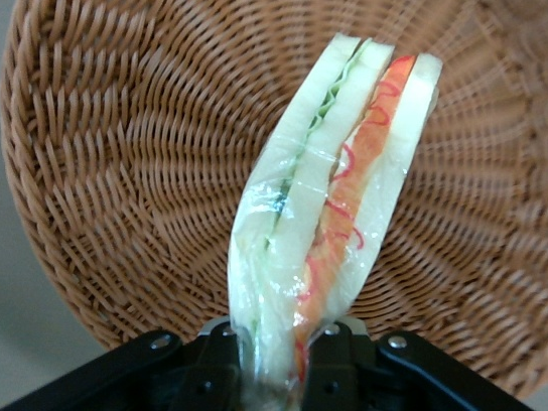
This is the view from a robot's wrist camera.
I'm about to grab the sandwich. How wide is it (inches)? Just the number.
2.0
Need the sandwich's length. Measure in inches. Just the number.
5.1
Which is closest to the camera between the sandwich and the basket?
sandwich
